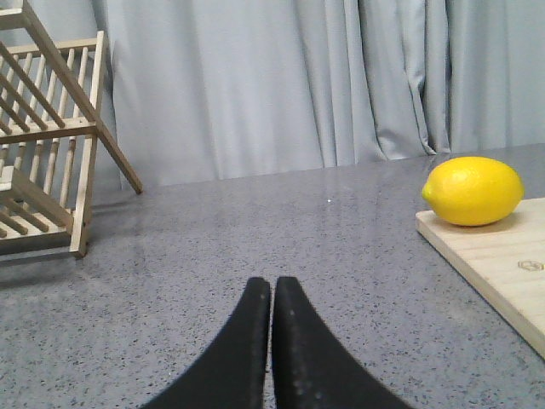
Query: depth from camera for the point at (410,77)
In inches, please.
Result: 28.4
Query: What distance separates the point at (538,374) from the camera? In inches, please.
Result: 9.4
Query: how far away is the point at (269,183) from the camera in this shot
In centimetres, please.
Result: 71.8
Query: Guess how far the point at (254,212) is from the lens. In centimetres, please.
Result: 57.4
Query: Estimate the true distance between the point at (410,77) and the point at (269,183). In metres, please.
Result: 0.301
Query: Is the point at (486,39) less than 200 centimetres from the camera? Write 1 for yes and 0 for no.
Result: 1
